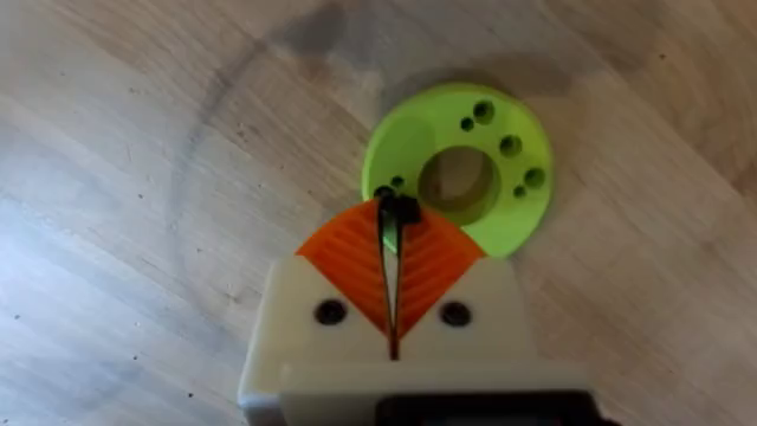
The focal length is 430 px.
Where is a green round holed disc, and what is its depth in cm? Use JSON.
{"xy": [461, 116], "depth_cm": 19.5}
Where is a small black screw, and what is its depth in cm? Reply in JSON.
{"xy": [329, 312], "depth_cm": 14.4}
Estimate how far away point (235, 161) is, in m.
0.210
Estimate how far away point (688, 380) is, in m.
0.261
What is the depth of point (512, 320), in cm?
13.7
